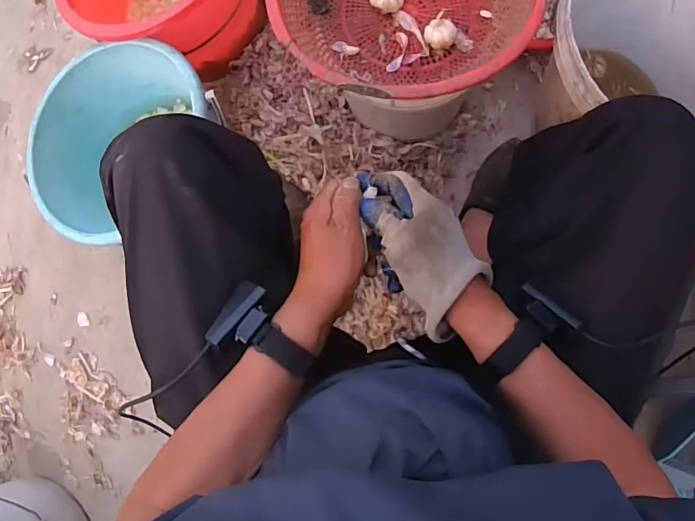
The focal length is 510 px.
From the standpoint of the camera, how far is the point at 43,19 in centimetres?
100.3

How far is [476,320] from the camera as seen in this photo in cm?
41.6

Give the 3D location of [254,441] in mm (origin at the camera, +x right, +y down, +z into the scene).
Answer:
(-73, 152, 403)

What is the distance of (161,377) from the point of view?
480mm

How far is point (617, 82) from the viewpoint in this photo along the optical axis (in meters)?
0.785

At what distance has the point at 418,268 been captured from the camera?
1.423 ft

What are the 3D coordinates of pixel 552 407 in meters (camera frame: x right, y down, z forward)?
(0.163, 0.122, 0.377)

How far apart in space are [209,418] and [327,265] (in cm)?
16.4

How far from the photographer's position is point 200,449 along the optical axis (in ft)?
1.250

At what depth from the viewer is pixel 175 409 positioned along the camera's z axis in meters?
0.467

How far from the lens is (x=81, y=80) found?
0.714 meters

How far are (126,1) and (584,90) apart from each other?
835 mm

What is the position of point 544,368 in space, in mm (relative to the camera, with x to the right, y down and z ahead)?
(163, 93, 397)

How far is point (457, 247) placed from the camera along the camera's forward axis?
437 millimetres
